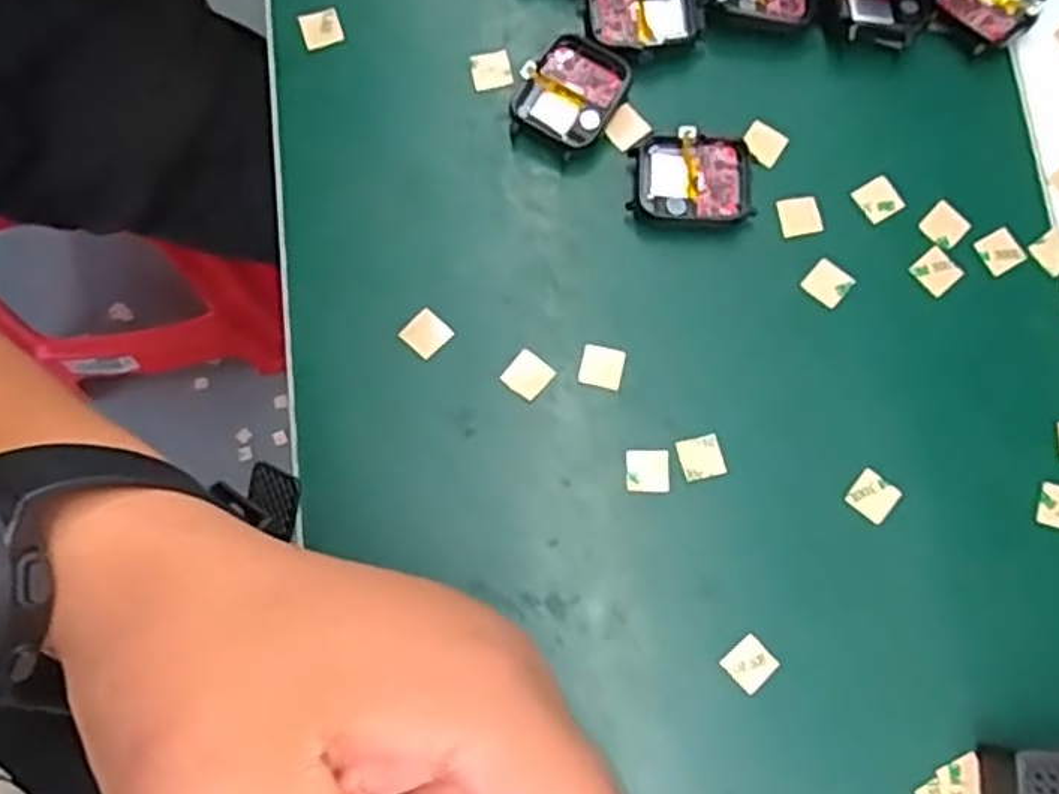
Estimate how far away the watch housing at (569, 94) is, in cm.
34.4
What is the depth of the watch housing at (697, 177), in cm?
33.9
